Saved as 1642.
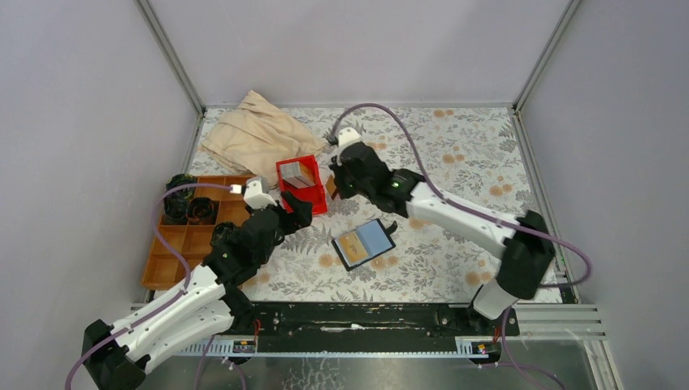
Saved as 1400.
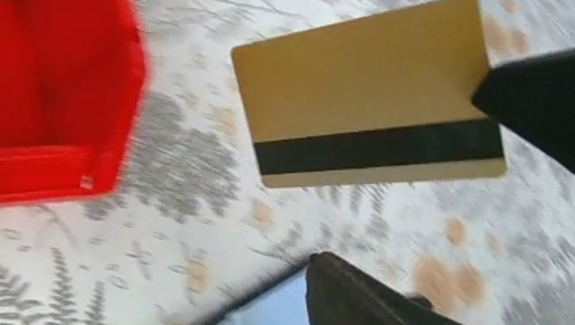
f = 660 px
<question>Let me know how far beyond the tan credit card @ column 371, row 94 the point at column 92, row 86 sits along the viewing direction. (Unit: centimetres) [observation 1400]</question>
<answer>About 7.6cm.</answer>
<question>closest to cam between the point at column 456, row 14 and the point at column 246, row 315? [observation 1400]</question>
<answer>The point at column 456, row 14.</answer>
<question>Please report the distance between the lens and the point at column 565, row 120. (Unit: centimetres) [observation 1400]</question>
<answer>About 18.4cm.</answer>
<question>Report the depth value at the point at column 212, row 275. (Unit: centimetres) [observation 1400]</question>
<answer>About 35.5cm.</answer>
